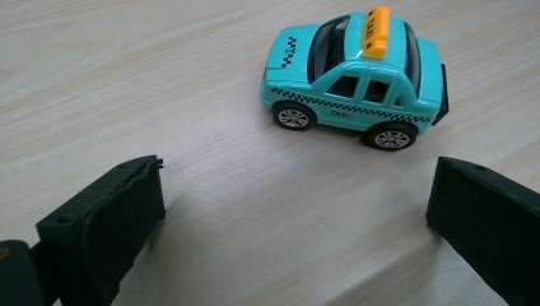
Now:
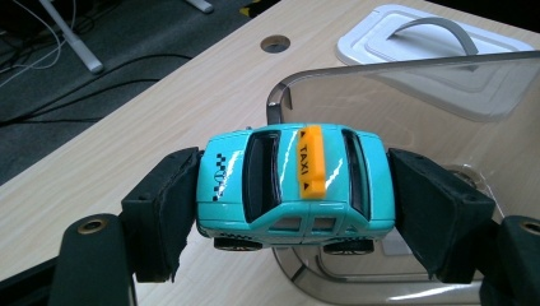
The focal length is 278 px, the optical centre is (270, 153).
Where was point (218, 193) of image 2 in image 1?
moved
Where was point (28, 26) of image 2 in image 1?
out of view
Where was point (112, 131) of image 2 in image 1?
out of view
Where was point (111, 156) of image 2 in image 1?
out of view
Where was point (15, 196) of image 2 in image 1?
out of view
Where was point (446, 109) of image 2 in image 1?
out of view
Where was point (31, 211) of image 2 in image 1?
out of view
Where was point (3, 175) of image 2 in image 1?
out of view
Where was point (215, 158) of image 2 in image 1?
moved
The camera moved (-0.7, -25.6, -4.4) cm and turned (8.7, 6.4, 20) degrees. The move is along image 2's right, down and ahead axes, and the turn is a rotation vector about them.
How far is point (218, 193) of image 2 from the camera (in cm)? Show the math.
Same point in image 1: it moved, so can't triangulate
Depth by eye: about 7.5 cm
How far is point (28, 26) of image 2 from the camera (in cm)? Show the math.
Same point in image 1: out of view, so can't triangulate
Depth by eye: about 172.2 cm
